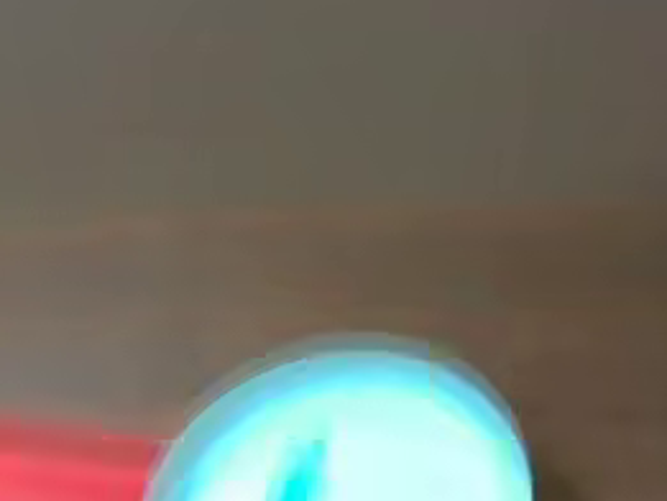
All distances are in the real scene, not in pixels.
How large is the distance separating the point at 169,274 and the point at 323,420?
0.250 m

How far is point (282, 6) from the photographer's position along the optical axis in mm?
608

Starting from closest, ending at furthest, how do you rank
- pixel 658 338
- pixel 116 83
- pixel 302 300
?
1. pixel 658 338
2. pixel 302 300
3. pixel 116 83

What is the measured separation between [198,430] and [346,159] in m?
0.303

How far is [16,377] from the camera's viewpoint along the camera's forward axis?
0.563 meters

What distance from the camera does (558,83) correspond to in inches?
23.44

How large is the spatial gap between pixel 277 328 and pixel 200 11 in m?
0.247

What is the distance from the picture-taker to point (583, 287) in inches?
20.82

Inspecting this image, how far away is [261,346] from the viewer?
0.539m

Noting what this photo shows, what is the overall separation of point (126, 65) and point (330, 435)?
37.7 cm

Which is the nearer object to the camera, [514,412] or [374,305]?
[514,412]

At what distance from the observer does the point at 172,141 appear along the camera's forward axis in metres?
0.692

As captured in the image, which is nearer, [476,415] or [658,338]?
[476,415]

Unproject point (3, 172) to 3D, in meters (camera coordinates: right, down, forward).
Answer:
(-0.306, -0.072, 0.752)

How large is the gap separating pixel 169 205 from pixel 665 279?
1.340 feet

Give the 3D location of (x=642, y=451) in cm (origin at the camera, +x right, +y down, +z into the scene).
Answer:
(14.9, 9.8, 40.9)

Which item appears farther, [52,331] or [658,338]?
[52,331]

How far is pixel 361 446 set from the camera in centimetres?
41.7

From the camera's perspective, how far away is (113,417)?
0.505 metres

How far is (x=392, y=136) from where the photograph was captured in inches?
25.37

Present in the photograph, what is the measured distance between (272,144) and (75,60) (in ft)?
0.570

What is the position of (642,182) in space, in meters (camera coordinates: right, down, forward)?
(0.219, -0.047, 0.621)

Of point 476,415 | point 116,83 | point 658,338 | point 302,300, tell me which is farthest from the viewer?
point 116,83
